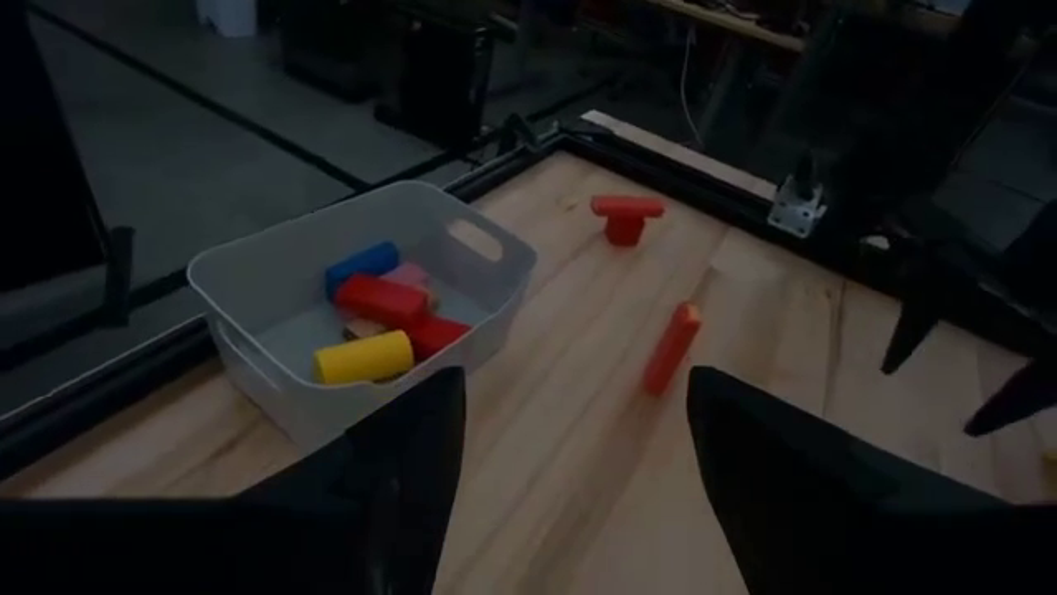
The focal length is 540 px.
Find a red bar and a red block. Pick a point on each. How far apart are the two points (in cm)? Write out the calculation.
Red bar: pixel (673, 346), depth ≈ 39.3 cm
Red block: pixel (390, 303), depth ≈ 38.7 cm
Gap across the image ≈ 20.8 cm
Depth gap = 39.3 − 38.7 = 0.6 cm
Distance = √(gap across the image² + depth gap²) = √(20.8² + 0.6²) = 20.8 cm
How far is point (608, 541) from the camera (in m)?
0.320
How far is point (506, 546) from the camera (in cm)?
30.5
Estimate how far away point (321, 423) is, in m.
0.297
